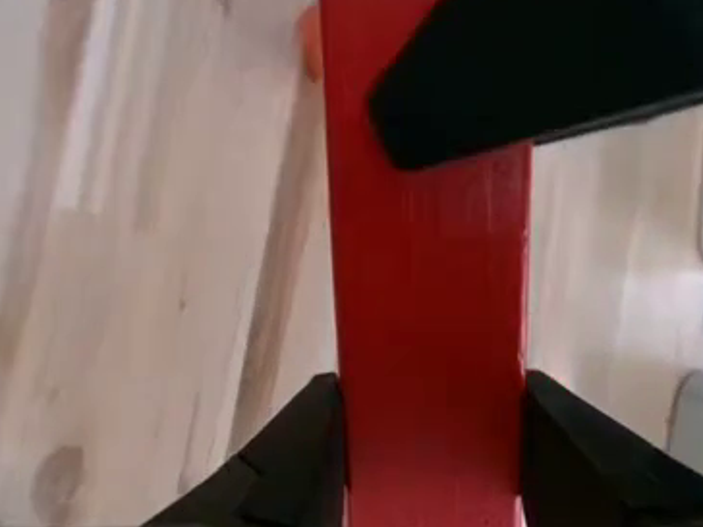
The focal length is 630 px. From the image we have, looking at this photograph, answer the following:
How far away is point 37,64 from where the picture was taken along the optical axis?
0.249 metres

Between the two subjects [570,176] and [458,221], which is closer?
[458,221]

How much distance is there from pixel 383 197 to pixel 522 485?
50mm

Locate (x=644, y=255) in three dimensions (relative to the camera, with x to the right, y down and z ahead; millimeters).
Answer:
(183, -5, 385)

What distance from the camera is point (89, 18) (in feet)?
0.846

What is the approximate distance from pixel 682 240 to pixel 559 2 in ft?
1.246

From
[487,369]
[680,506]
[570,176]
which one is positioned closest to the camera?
[680,506]

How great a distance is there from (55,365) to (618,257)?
1.022ft

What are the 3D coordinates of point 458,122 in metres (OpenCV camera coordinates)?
(0.015, -0.020, 0.090)

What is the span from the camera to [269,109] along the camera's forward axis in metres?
0.288

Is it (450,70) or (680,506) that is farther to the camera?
(450,70)

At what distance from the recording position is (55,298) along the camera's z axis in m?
0.249

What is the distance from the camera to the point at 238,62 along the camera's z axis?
283 millimetres

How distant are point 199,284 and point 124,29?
0.359 ft

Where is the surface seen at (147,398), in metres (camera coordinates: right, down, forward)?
(-0.086, 0.057, 0.263)

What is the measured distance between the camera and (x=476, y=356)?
108 mm

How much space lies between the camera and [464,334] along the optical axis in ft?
0.352

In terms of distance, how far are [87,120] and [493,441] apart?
8.49 inches

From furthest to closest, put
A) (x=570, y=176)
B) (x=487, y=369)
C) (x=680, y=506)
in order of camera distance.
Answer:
1. (x=570, y=176)
2. (x=487, y=369)
3. (x=680, y=506)

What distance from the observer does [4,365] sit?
0.241 meters

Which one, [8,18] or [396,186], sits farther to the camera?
[8,18]

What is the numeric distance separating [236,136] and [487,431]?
20.6 centimetres

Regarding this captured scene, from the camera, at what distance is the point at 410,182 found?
101 millimetres
